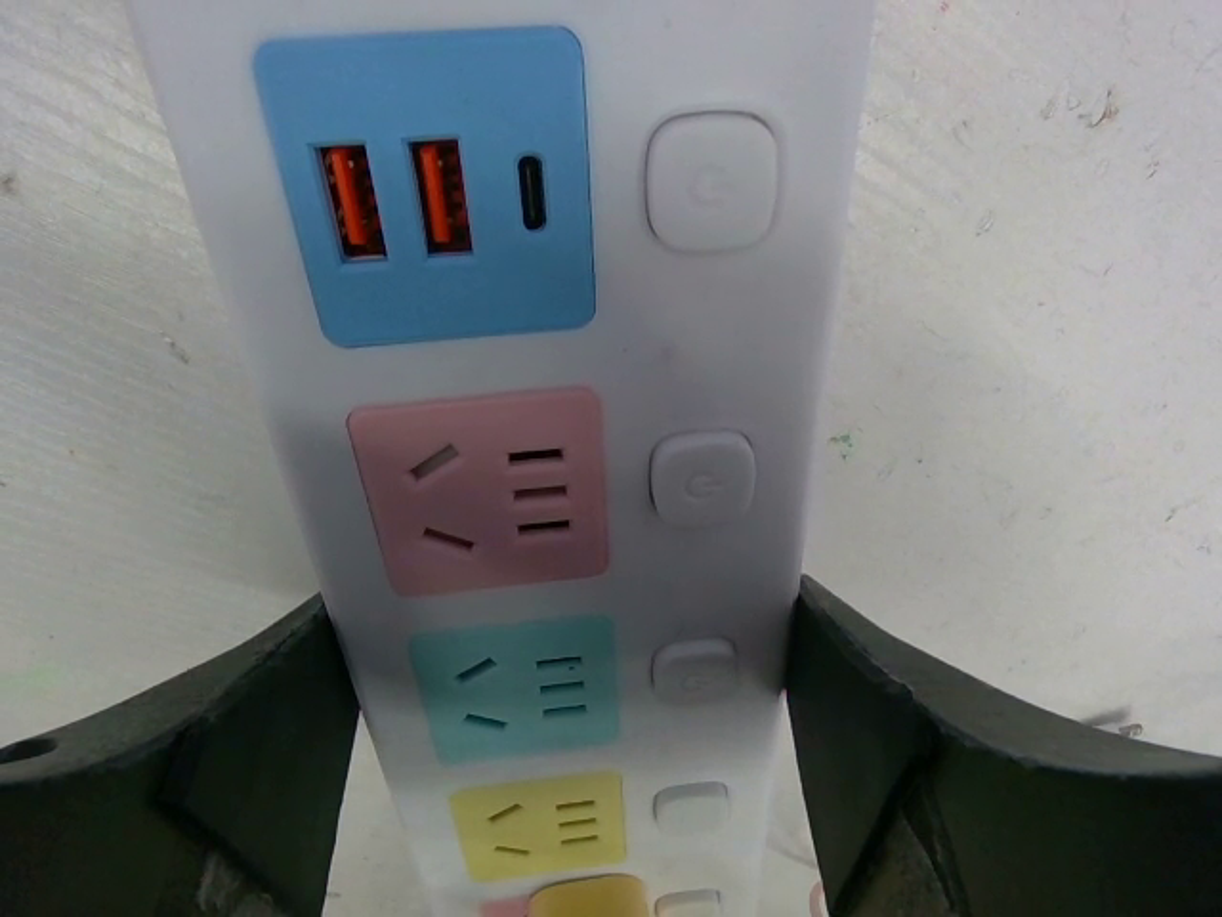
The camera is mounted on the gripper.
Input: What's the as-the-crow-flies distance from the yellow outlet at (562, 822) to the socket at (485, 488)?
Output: It's about 8.3 cm.
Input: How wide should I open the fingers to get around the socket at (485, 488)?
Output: It measures about 3.3 cm.
